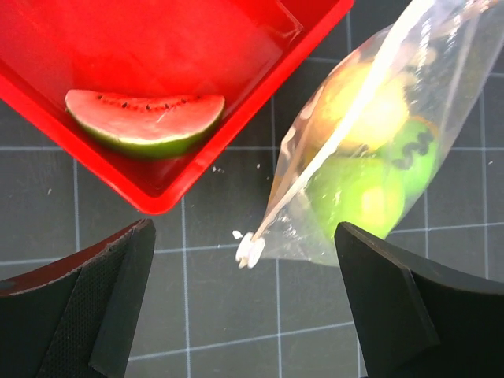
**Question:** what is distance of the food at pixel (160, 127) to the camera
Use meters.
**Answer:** 0.283 m

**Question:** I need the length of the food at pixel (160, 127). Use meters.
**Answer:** 0.117 m

